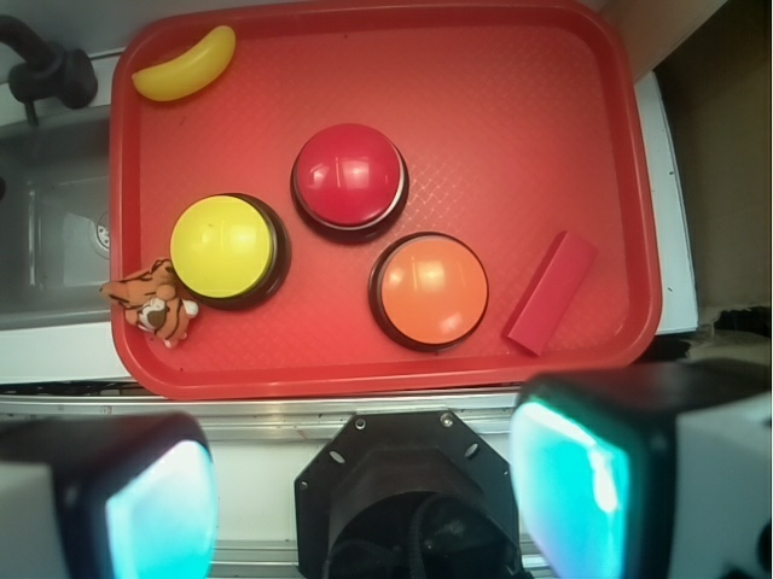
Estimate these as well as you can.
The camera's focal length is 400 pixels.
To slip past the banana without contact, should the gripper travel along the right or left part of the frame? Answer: Right.
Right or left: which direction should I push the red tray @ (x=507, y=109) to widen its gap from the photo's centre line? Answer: Right.
